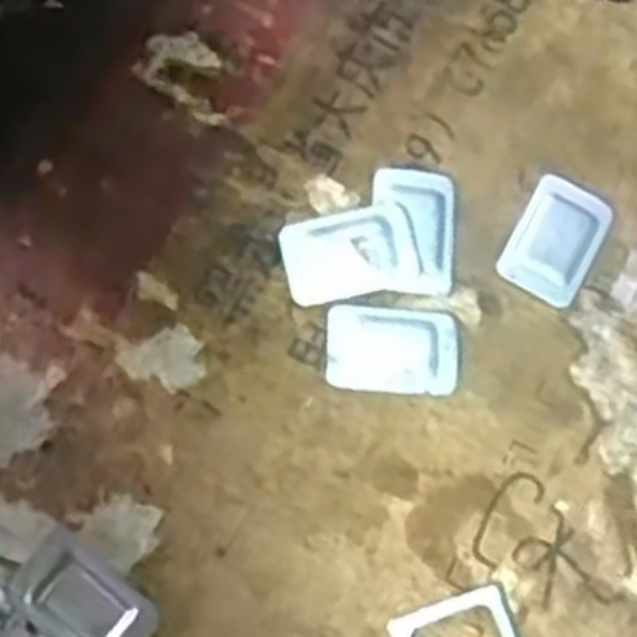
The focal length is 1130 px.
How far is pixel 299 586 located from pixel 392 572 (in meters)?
0.028

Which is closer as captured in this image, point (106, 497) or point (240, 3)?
point (106, 497)

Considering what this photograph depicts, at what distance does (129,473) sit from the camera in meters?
0.326

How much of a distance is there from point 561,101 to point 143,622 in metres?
0.214

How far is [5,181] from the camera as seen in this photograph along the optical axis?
1.145 feet

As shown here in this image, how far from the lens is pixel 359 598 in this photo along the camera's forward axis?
32.5 centimetres

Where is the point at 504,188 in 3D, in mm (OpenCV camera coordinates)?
(59, -42, 370)

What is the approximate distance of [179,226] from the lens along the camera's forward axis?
34.9 centimetres

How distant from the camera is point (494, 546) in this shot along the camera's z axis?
33.7 cm

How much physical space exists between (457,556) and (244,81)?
0.534 ft

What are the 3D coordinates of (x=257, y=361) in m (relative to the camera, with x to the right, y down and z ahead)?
(-0.019, 0.013, 0.339)

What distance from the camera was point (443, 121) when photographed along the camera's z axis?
37.1cm

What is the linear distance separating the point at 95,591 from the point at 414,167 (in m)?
0.165

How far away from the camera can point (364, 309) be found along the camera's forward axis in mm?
347

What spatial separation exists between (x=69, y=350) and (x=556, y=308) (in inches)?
5.99

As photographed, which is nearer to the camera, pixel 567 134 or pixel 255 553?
pixel 255 553

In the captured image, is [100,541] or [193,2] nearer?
[100,541]

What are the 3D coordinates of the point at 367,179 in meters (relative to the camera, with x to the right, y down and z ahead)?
(0.015, -0.044, 0.362)

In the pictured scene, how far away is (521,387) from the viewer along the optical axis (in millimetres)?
353

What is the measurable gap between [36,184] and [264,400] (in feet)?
0.326

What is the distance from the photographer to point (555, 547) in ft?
1.113
